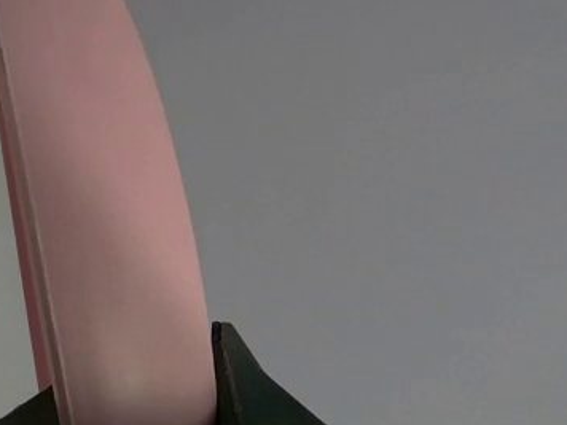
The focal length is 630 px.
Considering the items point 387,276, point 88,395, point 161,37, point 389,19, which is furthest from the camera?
point 387,276

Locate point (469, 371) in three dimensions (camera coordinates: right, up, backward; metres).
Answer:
(0.168, -0.146, -0.582)

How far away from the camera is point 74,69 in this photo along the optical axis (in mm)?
85

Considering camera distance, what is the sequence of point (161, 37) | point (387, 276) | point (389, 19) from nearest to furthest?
point (389, 19) → point (161, 37) → point (387, 276)

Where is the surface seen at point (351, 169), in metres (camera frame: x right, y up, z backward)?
(0.052, 0.033, -0.508)

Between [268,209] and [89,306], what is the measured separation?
1.548 feet

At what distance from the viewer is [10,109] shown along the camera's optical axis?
7.8cm

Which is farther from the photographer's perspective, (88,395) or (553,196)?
(553,196)

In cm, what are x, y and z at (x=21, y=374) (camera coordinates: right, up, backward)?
(-36.5, -22.7, -82.2)

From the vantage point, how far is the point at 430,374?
0.60 m

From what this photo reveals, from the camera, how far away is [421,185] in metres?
0.50

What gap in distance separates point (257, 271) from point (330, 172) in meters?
0.13

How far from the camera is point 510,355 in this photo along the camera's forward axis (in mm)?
559

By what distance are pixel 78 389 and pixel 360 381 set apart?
0.58 m

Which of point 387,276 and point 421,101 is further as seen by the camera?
point 387,276

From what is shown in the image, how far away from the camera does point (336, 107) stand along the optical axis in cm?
48.5

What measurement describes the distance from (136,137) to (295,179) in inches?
17.26

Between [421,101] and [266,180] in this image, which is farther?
[266,180]

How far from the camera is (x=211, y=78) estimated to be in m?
0.50

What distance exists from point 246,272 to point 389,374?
171mm

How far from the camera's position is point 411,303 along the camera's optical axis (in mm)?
559

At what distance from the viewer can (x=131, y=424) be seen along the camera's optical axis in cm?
8.0

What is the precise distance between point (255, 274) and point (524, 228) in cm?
23.5
